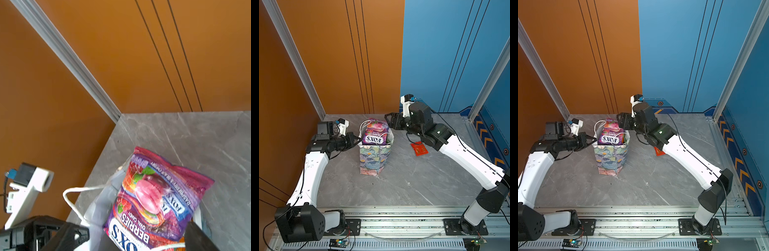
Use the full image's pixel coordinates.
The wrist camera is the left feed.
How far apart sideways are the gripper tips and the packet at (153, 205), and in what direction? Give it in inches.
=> right by 1.4
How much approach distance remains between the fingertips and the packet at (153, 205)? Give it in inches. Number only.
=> 3.8
